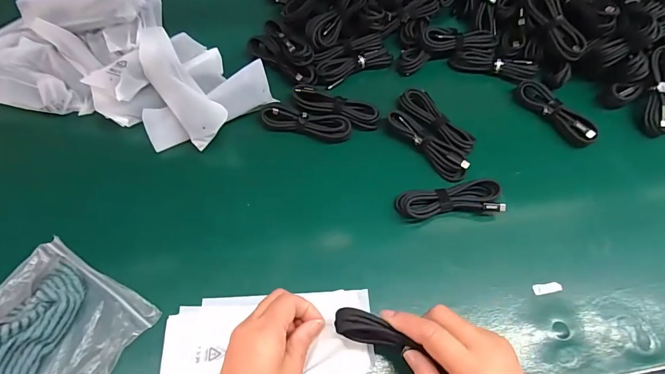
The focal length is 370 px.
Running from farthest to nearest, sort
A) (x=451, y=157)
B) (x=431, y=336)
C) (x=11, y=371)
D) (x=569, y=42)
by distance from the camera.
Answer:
(x=569, y=42)
(x=451, y=157)
(x=11, y=371)
(x=431, y=336)

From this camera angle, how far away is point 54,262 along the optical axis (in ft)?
1.167

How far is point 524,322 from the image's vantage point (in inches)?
14.09

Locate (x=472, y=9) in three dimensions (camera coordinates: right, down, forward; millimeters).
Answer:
(205, -260, 545)

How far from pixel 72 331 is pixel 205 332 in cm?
12.3

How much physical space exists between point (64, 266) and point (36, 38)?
31.9 cm

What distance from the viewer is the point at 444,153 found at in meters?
0.429

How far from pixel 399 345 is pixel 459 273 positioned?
0.133 m

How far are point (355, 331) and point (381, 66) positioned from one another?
1.170 feet

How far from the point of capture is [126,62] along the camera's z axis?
1.411 ft

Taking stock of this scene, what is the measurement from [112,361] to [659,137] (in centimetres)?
65.2

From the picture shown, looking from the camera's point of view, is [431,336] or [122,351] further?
[122,351]

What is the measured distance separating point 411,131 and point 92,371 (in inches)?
15.78

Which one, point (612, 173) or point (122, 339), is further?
point (612, 173)

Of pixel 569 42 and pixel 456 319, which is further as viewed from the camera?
pixel 569 42

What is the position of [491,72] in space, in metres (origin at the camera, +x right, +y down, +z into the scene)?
(0.216, -0.155, 0.504)

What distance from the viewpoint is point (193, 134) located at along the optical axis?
42.4 centimetres

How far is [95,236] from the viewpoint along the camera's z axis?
709 mm

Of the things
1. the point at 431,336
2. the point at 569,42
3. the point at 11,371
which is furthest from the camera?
the point at 569,42

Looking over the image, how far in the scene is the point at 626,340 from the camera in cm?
35.3

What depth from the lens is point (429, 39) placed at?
0.496m

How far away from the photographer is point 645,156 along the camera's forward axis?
457mm

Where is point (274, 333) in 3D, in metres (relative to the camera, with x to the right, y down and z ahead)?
(-0.043, 0.110, 0.278)
